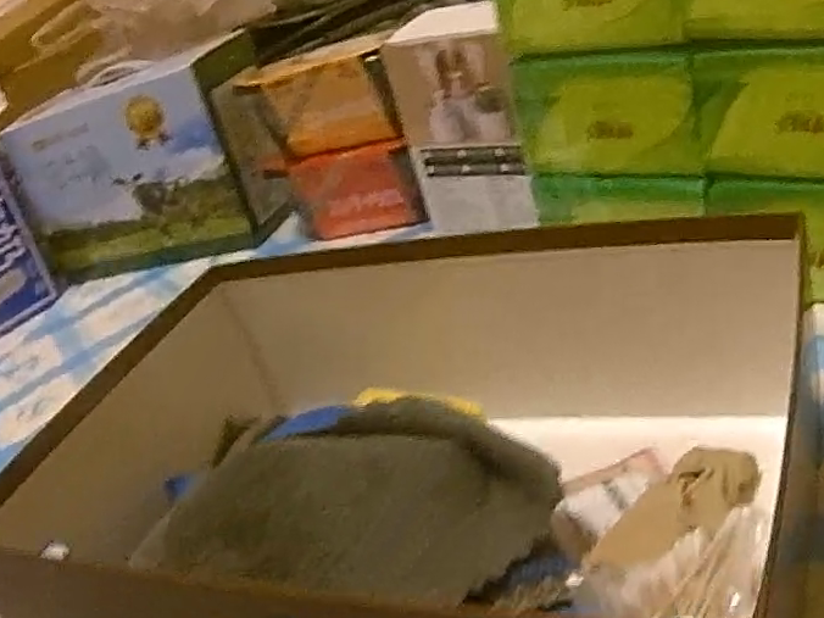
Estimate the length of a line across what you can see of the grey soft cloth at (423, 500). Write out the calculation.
Real size ≈ 14.8 cm
Edge pixels: (206, 474), (551, 516)
Apparent size = √((551 − 206)² + (516 − 474)²) = 348 px
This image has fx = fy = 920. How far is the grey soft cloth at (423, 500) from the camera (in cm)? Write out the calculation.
Distance from the camera = focal length × real size / apparent size = 920 × 14.8 / 348 = 39.1 cm
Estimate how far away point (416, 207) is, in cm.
80.9
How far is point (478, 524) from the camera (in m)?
0.383
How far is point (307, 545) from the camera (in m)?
0.348
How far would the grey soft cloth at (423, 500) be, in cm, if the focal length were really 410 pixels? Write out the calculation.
Distance from the camera = focal length × real size / apparent size = 410 × 14.8 / 348 = 17.4 cm
